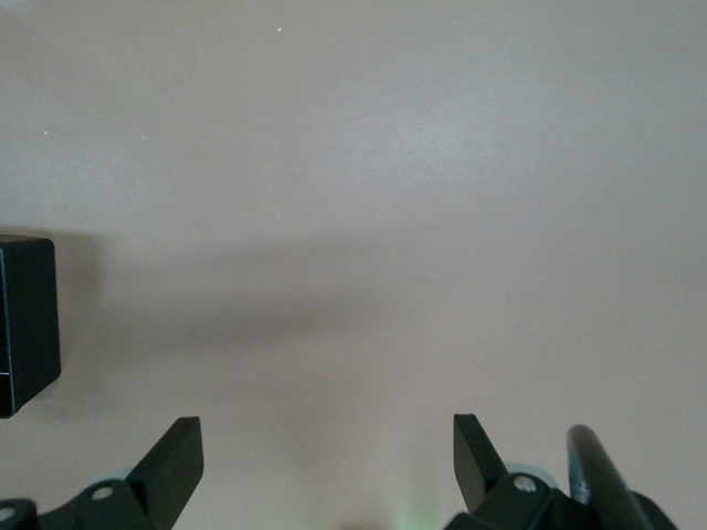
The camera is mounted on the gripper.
Query: How far does the camera sit from the point seen at column 23, row 320? (Unit: inches)
Result: 22
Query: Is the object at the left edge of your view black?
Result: Yes, it is black.
Query: Along the viewing direction, how far away is the surface at column 619, row 228? (Unit: inches)
Result: 23
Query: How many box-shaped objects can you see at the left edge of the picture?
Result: Just one.
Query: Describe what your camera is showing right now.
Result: I see a plain, pale greyish surface with soft shadows, a black box-like object cut off at the left edge, and dark gripper parts along the bottom.
Query: Does the surface at column 481, row 117 appear closer to the camera than the surface at column 285, row 407 in this picture? Return a boolean.
Result: True
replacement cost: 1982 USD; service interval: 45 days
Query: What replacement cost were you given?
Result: 1982 USD
